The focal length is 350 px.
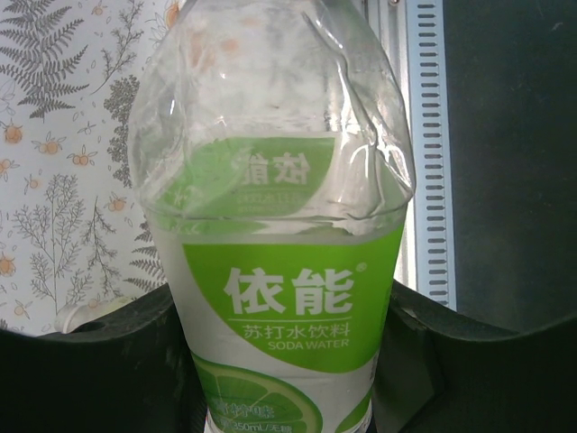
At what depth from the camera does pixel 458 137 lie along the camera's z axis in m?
0.38

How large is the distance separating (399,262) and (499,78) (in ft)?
0.75

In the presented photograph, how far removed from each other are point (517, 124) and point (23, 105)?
530mm

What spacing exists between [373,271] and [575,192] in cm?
42.1

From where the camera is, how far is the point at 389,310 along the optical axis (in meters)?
0.09

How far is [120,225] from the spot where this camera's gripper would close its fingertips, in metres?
0.28

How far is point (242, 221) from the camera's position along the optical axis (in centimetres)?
6.5

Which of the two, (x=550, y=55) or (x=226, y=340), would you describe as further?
(x=550, y=55)

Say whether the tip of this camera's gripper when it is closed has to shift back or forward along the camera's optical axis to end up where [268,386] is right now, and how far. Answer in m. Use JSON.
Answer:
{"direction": "back", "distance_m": 0.064}

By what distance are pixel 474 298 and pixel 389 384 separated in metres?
0.33

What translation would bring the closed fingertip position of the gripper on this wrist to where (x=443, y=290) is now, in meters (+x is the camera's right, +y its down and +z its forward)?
(0.164, 0.057, 0.217)

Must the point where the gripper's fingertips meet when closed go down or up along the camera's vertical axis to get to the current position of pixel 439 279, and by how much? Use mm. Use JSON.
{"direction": "down", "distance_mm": 46}

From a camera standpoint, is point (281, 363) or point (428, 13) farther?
point (428, 13)

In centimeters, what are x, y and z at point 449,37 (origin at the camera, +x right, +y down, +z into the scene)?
(17.9, -19.6, 38.0)

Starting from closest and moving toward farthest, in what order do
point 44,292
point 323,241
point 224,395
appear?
1. point 323,241
2. point 224,395
3. point 44,292

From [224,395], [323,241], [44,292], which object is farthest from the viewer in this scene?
[44,292]

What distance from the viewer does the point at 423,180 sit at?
372 millimetres

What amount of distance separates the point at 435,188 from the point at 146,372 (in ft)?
1.18

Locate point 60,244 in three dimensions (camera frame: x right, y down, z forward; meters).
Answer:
(-0.235, 0.029, 0.367)

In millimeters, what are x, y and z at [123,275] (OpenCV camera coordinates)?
(-168, 61, 366)

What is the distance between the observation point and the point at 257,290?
69mm

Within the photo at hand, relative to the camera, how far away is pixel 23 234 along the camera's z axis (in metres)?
0.37

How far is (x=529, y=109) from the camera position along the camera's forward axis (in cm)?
37.6

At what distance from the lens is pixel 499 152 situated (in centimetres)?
37.4

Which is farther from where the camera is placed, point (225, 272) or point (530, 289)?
point (530, 289)

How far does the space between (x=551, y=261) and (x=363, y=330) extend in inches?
15.48

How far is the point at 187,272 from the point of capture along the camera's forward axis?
0.232 ft
